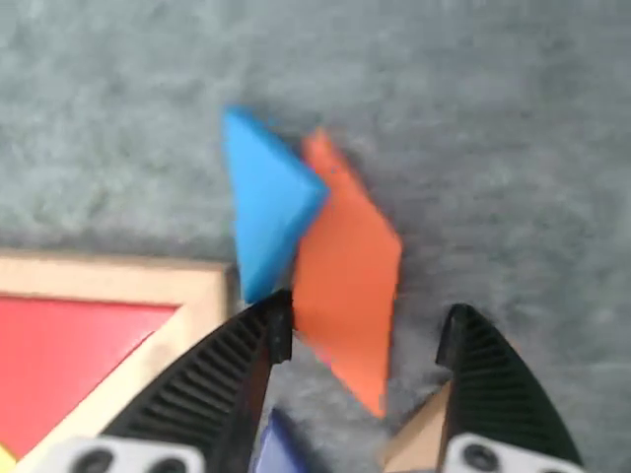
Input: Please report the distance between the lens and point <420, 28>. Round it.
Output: 0.10 m
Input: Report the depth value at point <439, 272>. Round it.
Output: 0.11 m
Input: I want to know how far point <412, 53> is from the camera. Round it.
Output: 0.10 m
